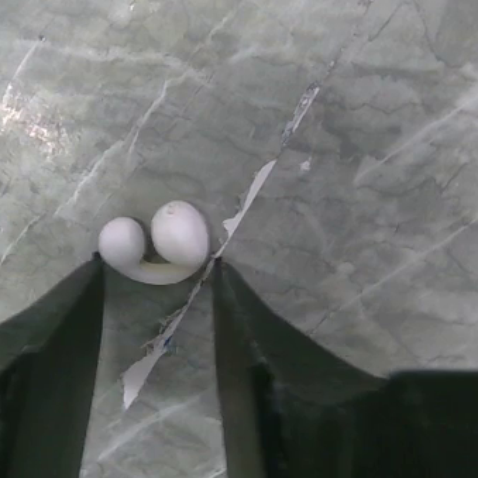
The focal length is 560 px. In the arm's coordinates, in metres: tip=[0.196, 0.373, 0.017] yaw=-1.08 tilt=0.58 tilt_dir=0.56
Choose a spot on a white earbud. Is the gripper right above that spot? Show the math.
White earbud: pixel (179, 224)
Where the gripper would land: (156, 271)
Gap right in the picture: about 0.006 m
Gap up in the picture: about 0.014 m
Picture right, in the arm's axes = (cos(yaw), sin(yaw)) = (cos(-1.08), sin(-1.08)) = (0.471, -0.882)
Picture up, in the arm's axes = (-sin(yaw), cos(yaw)) = (0.882, 0.471)
Move = gap right * picture right + gap up * picture up = 0.006 * (0.471, -0.882) + 0.014 * (0.882, 0.471) = (0.015, 0.001) m
New position = tip + move = (0.196, 0.373) + (0.015, 0.001) = (0.211, 0.374) m
Distance to move = sqrt(0.015^2 + 0.001^2) = 0.015 m
Lined up (within 0.02 m)? 0.015 < 0.02, so yes
